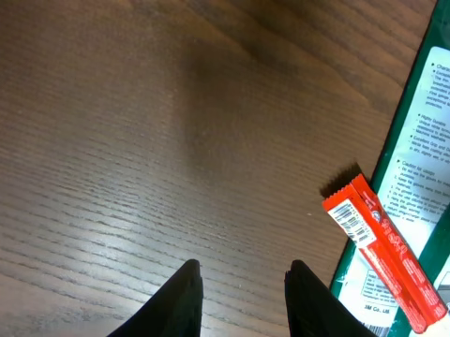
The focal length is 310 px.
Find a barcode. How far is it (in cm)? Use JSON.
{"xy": [344, 213], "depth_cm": 19.2}
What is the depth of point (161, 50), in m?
0.18
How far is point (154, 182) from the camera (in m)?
0.19
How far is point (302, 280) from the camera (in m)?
0.08
